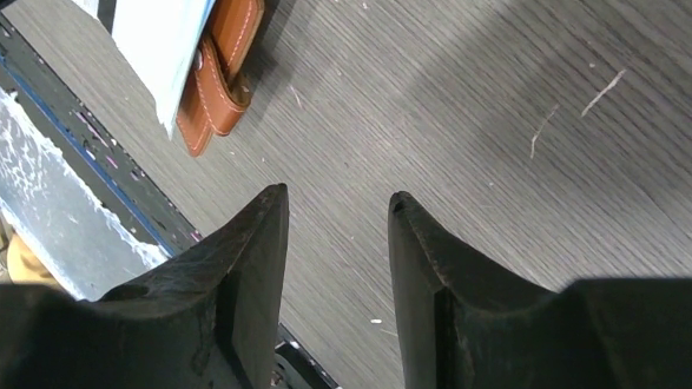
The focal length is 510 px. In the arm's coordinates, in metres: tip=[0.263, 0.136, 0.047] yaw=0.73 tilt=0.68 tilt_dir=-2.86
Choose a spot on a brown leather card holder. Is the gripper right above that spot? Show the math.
Brown leather card holder: pixel (218, 93)
Going straight down, the gripper lands at: (408, 135)
Error right in the picture ≈ -0.066 m
Error up in the picture ≈ 0.006 m
Picture right, in the arm's axes = (cos(yaw), sin(yaw)) = (cos(0.73), sin(0.73)) = (0.745, 0.667)
Picture up, in the arm's axes = (-sin(yaw), cos(yaw)) = (-0.667, 0.745)
Move = error right * picture right + error up * picture up = -0.066 * (0.745, 0.667) + 0.006 * (-0.667, 0.745) = (-0.053, -0.040) m
Goal = tip + move = (0.263, 0.136) + (-0.053, -0.040) = (0.210, 0.096) m
Distance to move = sqrt((-0.053)^2 + (-0.040)^2) = 0.066 m
Lined up (within 0.02 m)? 0.066 >= 0.02, so no
